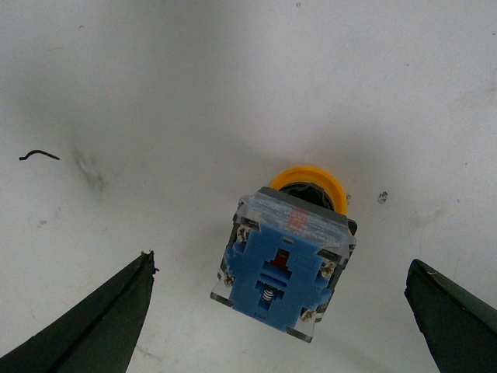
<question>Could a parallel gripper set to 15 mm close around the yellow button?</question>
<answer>no</answer>
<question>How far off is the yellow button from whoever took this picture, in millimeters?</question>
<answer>roughly 88 mm</answer>
